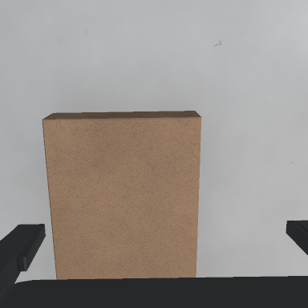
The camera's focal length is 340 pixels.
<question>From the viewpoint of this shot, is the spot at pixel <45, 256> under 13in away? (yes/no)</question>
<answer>yes</answer>
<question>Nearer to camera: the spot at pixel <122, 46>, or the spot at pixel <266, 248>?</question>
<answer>the spot at pixel <122, 46></answer>
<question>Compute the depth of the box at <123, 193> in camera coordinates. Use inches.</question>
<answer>about 8.6in</answer>
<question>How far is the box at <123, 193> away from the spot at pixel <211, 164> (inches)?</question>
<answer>about 2.7in</answer>
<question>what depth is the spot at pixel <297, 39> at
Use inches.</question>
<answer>about 8.9in</answer>
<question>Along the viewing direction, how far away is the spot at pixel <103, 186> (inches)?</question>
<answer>about 8.6in</answer>
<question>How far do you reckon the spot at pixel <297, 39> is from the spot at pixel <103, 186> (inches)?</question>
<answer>about 6.2in</answer>
